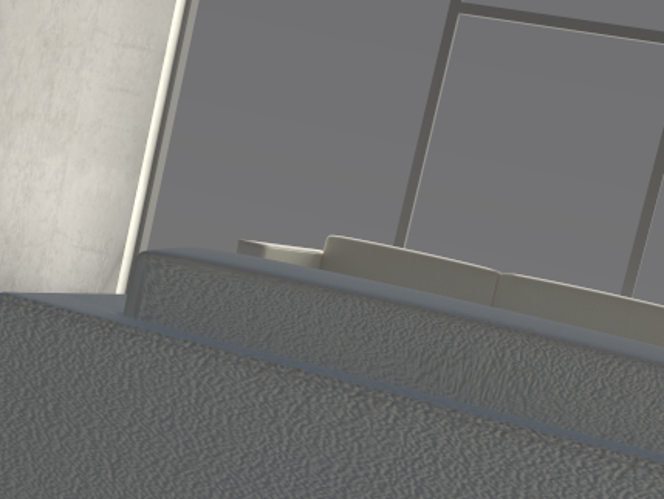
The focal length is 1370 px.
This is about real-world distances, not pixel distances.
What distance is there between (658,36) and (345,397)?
548cm

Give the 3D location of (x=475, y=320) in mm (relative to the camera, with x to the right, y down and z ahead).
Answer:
(104, 52, 1027)

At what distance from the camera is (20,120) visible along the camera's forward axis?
6.82 meters

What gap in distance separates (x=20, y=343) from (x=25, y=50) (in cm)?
602

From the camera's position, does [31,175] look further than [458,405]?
Yes

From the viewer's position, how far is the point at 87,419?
1031mm

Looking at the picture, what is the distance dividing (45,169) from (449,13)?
207cm

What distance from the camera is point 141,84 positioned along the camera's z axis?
6.65m

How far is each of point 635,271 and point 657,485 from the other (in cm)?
536

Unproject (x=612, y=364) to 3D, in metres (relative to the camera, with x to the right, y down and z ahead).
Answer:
(0.20, 0.08, 1.00)

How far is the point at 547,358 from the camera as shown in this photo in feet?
3.30

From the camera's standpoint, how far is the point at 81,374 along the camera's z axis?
1.03 metres

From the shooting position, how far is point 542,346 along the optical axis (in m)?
1.01

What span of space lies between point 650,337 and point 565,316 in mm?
252

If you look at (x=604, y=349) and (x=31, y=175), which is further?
(x=31, y=175)

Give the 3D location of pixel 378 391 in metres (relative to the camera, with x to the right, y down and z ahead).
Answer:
(0.03, 0.10, 0.98)

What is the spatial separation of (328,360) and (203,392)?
0.34 feet

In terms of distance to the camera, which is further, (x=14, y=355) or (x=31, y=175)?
(x=31, y=175)

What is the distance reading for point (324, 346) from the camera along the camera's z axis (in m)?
1.05

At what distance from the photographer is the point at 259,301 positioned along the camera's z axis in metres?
1.07

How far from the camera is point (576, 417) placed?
100cm
